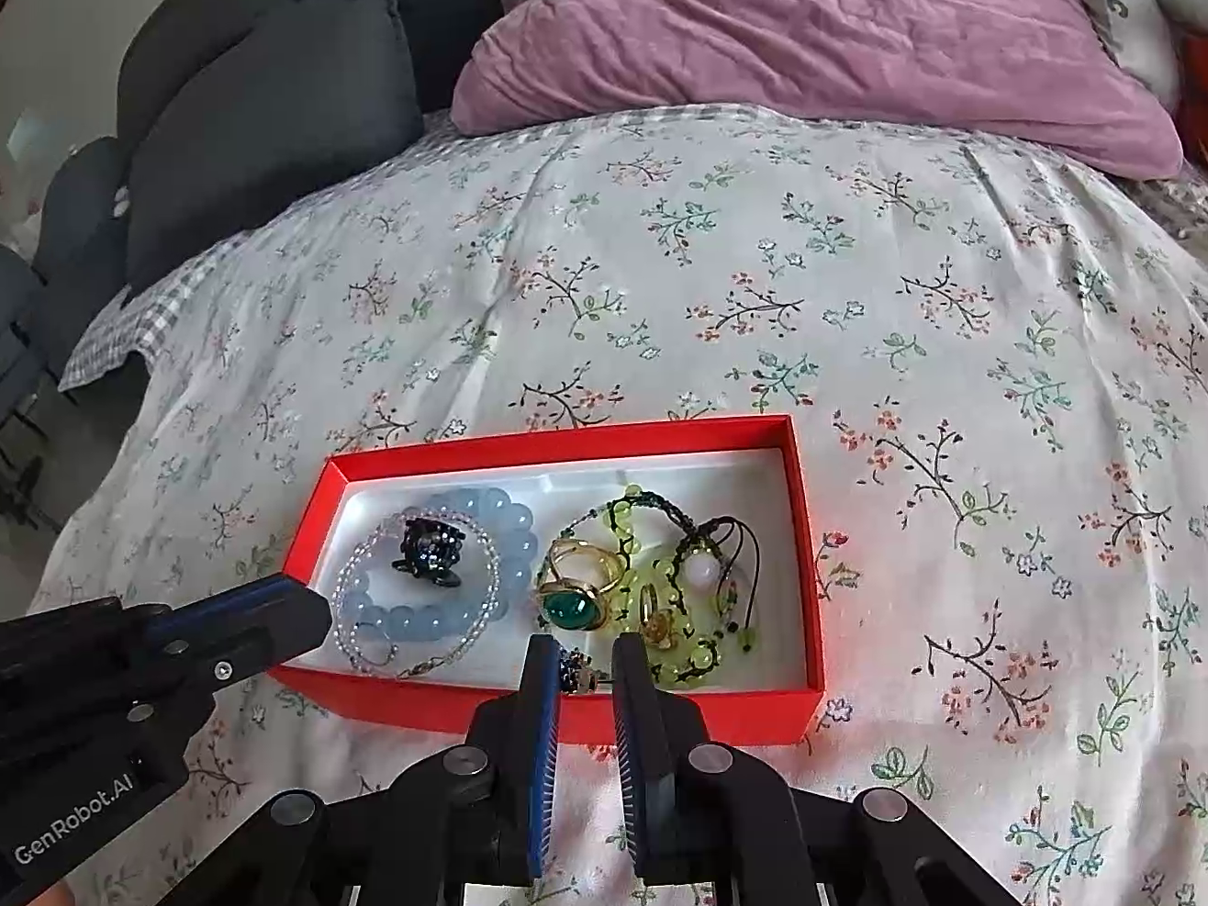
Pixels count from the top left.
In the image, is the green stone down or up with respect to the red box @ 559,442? down
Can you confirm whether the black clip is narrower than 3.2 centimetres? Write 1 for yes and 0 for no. 1
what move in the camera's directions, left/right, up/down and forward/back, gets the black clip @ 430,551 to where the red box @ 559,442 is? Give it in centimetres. 4.3 centimetres to the right, then 3.7 centimetres up, then 1.2 centimetres forward
